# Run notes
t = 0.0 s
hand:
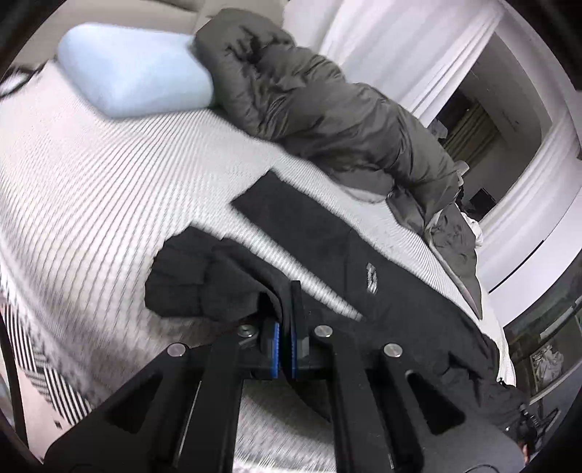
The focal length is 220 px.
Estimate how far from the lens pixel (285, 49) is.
59.8 centimetres
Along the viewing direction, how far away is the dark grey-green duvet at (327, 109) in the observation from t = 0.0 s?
60.0 centimetres
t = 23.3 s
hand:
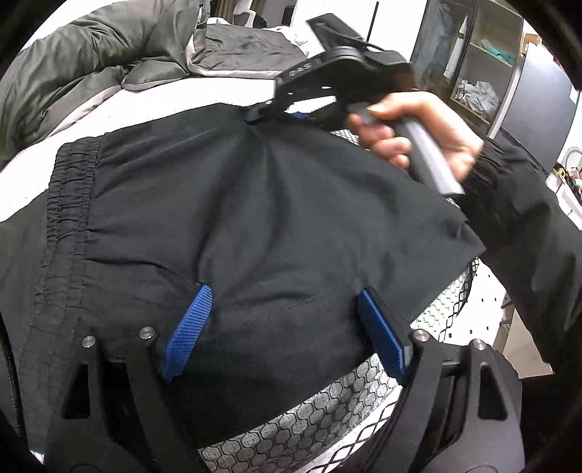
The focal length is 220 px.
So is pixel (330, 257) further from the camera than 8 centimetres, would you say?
yes
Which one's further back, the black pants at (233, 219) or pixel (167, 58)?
pixel (167, 58)
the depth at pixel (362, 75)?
16.1 centimetres
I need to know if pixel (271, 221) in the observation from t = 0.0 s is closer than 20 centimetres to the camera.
no
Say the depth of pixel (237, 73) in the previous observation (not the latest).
55.2 centimetres
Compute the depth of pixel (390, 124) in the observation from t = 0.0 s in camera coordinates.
66.7 centimetres
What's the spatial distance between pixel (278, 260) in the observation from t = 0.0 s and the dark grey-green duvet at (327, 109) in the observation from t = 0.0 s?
52.8 centimetres
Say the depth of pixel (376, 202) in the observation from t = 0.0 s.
73.3 centimetres
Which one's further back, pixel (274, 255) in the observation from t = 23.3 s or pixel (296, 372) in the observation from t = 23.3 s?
pixel (274, 255) in the observation from t = 23.3 s
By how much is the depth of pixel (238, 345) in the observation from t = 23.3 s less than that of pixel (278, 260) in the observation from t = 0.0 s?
19.9 centimetres
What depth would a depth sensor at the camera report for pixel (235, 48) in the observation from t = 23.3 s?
69.0 centimetres
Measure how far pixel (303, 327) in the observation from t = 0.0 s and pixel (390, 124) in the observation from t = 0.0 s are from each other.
81.5 centimetres
